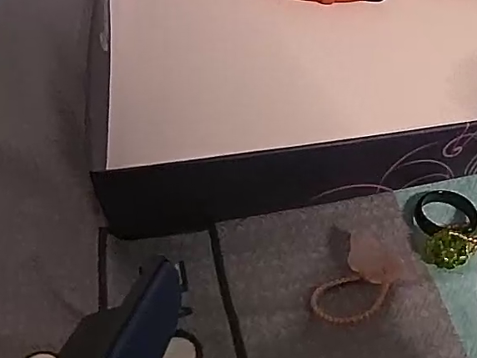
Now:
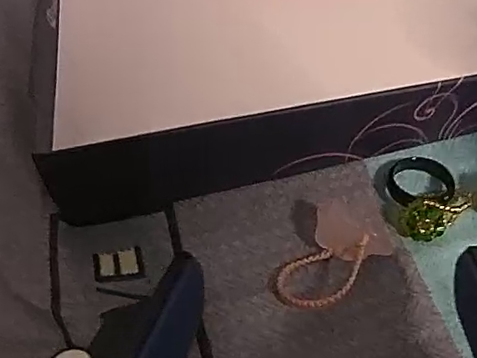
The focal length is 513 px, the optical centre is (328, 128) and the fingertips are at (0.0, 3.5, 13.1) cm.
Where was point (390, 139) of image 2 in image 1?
[419, 174]
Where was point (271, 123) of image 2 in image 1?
[310, 154]
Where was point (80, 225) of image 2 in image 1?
[128, 239]
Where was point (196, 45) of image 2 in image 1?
[239, 76]
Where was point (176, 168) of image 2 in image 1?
[220, 192]
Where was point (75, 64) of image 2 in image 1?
[125, 88]
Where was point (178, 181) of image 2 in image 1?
[221, 204]
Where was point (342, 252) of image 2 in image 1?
[371, 275]
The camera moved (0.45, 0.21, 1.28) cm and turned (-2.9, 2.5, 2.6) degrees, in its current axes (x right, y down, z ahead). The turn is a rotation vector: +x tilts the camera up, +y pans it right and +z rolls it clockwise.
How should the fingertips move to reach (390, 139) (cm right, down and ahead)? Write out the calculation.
Same point in image 1: (419, 174)
Lens distortion: small
With the camera's turn undone = (419, 174) rotated by (2.9, -2.5, -2.6) degrees = (397, 144)
Disparity in x = 397 − 390 = 7 px, too small to triangulate
Depth ≈ 16.2 cm
Right of the camera = (x − centre x) × depth ÷ focal length = (390 − 328) × 16.2 ÷ 513 = 2.0 cm
Down from the camera = (y − centre y) × depth ÷ focal length = (139 − 128) × 16.2 ÷ 513 = 0.3 cm
Offset = (right, down, depth) − fingertips = (2.0, 0.3, 16.2) − (0.0, 3.5, 13.1) = (2.0, -3.2, 3.1) cm
Is that point where the fingertips would close? no
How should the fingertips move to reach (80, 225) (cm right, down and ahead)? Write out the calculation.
Same point in image 1: (128, 239)
Lens distortion: too large to triangulate
Depth ≈ 13.7 cm
Right of the camera ≈ -7.3 cm
Down from the camera ≈ 2.9 cm
Offset = (right, down, depth) − fingertips = (-7.3, 2.9, 13.7) − (0.0, 3.5, 13.1) = (-7.3, -0.6, 0.6) cm
Is that point where the fingertips would close? no
